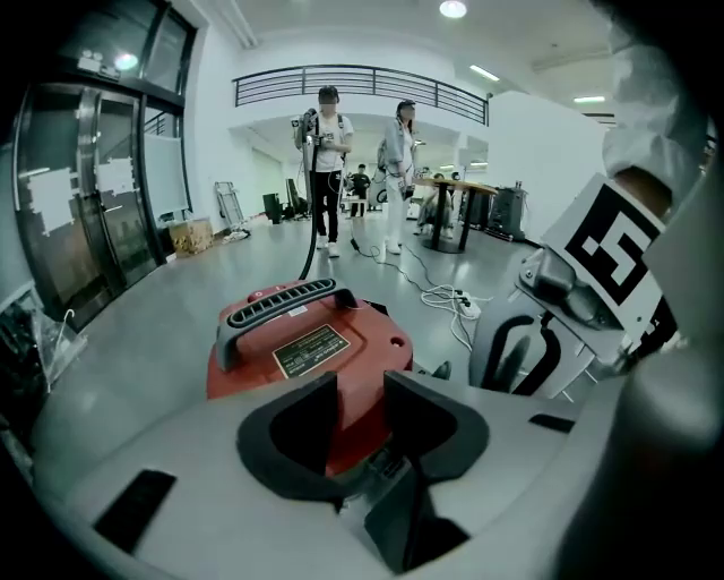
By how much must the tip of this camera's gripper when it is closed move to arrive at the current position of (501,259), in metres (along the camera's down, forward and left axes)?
(-0.399, 1.609, -1.668)

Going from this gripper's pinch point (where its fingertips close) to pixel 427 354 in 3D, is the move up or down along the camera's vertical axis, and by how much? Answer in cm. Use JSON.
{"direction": "down", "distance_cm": 21.7}

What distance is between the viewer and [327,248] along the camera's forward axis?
1.932 m

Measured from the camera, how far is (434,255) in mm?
1749

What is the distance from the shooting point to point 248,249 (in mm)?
1972

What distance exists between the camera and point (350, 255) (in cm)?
172.2

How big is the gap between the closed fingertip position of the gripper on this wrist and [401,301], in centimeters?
91.2

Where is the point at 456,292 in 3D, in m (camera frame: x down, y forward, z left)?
(0.028, 1.026, -0.605)

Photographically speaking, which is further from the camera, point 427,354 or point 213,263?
point 213,263

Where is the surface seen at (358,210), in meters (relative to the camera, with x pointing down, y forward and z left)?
(-1.954, 4.027, 0.125)

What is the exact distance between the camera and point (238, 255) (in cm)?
178.7

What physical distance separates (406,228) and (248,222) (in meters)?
3.668

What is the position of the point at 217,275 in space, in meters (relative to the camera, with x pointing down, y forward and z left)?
(-0.119, 1.320, 1.367)

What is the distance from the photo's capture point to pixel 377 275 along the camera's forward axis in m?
1.301

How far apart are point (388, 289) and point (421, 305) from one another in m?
0.250

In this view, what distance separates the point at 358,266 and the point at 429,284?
61.5 centimetres

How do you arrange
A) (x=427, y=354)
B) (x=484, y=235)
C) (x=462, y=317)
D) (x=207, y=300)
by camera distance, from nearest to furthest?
1. (x=427, y=354)
2. (x=462, y=317)
3. (x=207, y=300)
4. (x=484, y=235)

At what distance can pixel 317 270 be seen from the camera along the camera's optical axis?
1408 mm

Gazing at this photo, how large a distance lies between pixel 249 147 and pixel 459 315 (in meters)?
5.995

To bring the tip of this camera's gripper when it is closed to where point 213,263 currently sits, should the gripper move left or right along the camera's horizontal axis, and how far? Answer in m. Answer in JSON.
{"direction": "left", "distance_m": 1.735}

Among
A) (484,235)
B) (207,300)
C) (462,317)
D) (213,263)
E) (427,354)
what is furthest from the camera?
(484,235)

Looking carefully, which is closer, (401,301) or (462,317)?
(462,317)

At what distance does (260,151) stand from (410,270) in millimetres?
6317

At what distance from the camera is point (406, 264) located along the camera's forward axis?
4.909 ft

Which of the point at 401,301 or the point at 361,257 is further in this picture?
the point at 361,257

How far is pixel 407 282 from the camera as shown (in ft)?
3.954

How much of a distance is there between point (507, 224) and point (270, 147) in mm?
6859
